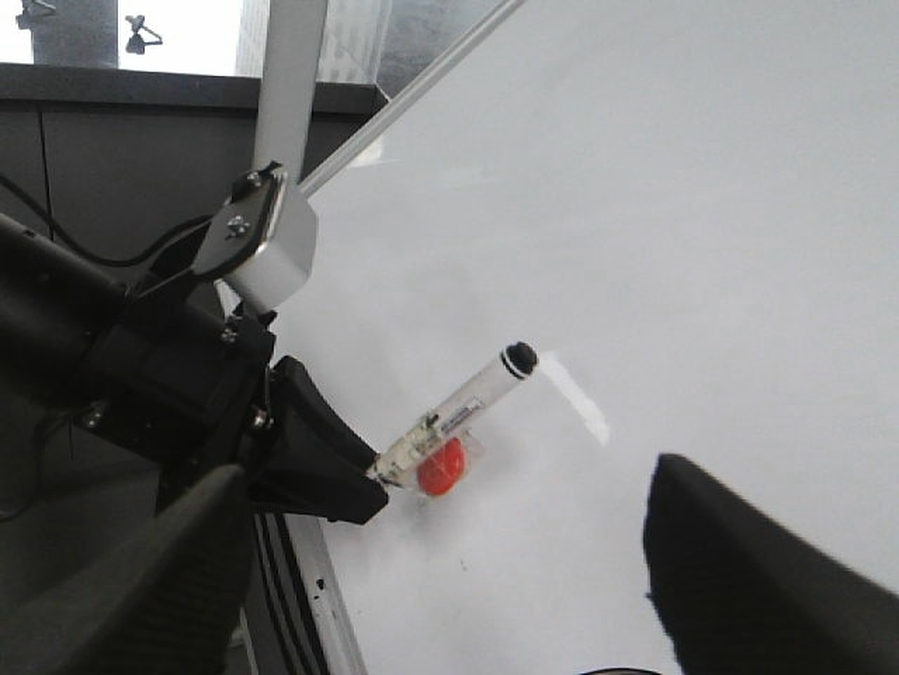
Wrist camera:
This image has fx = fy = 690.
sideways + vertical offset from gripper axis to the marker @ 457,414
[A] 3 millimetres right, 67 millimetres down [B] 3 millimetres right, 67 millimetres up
A
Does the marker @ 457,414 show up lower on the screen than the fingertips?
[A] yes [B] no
B
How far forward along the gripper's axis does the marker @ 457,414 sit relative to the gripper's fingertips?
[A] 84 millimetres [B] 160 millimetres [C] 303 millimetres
B
